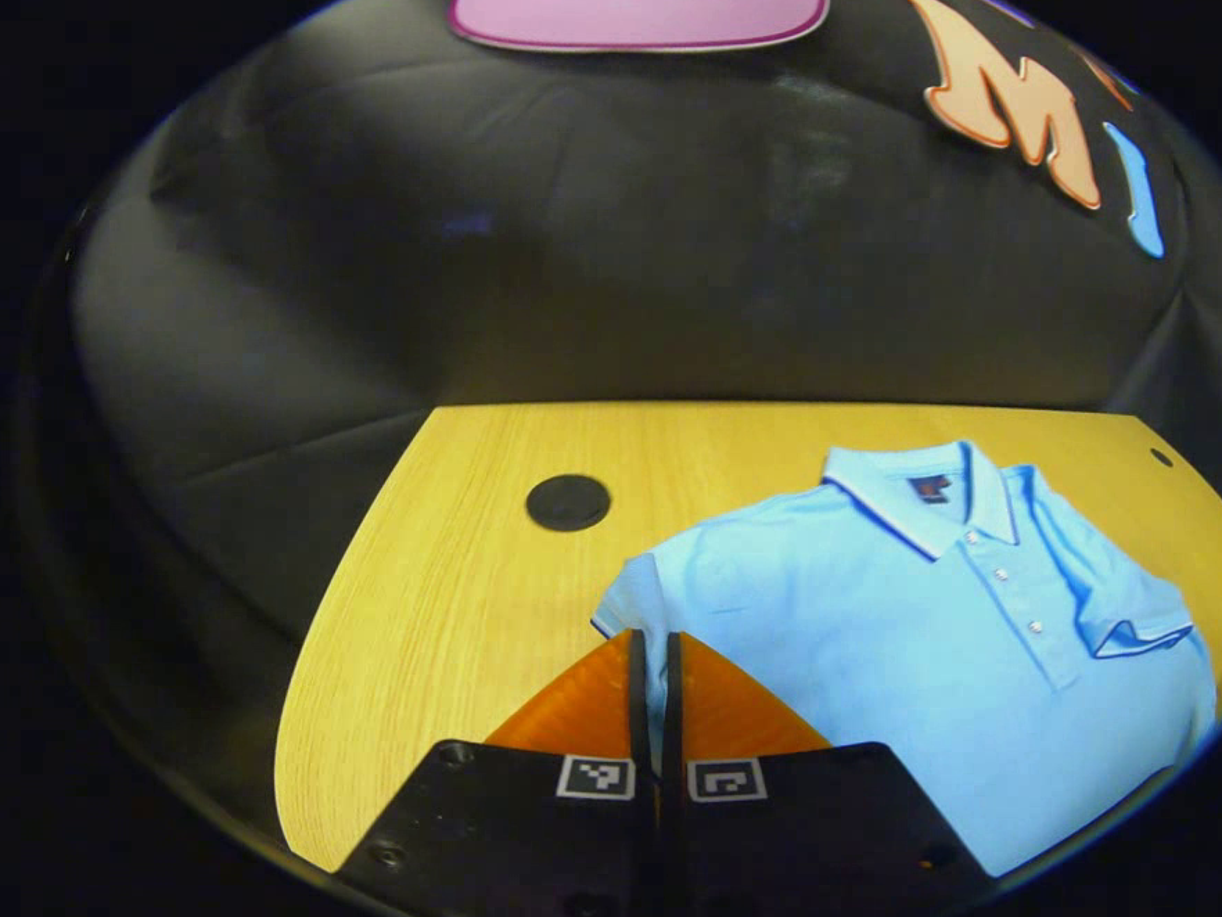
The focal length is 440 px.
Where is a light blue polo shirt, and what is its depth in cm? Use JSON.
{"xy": [927, 619], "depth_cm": 19.6}
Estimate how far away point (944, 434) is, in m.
0.346
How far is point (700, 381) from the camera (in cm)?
34.8
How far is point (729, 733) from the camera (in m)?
0.081
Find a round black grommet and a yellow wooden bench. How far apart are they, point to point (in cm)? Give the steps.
Round black grommet: pixel (568, 503), depth ≈ 26.5 cm
Yellow wooden bench: pixel (428, 606), depth ≈ 20.0 cm
Offset in the image plane ≈ 8.8 cm
Depth offset = 26.5 - 20.0 = 6.5 cm
Total distance = sqrt(offset in the image plane^2 + depth offset^2) = sqrt(8.8^2 + 6.5^2) = 10.9 cm
